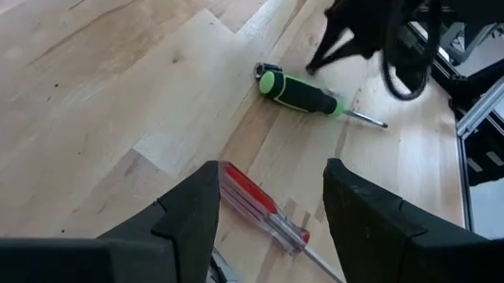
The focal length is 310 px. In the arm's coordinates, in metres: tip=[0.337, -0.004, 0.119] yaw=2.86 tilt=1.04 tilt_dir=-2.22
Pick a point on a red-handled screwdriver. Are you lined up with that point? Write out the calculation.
Red-handled screwdriver: at (242, 193)
Going straight down, the gripper lands at: (157, 245)
Gap right in the picture ≈ 0.052 m
Gap up in the picture ≈ 0.040 m
Picture right, in the arm's axes = (cos(yaw), sin(yaw)) = (cos(2.86), sin(2.86)) = (-0.961, 0.278)
Picture up, in the arm's axes = (-sin(yaw), cos(yaw)) = (-0.278, -0.961)
Move = gap right × picture right + gap up × picture up = 0.052 × (-0.961, 0.278) + 0.040 × (-0.278, -0.961) = (-0.061, -0.024) m
Target = tip + move = (0.337, -0.004) + (-0.061, -0.024) = (0.276, -0.028) m
Length of the move = √((-0.061)² + (-0.024)²) = 0.066 m
Lined up (within 0.02 m)? 0.066 ≥ 0.02, so no
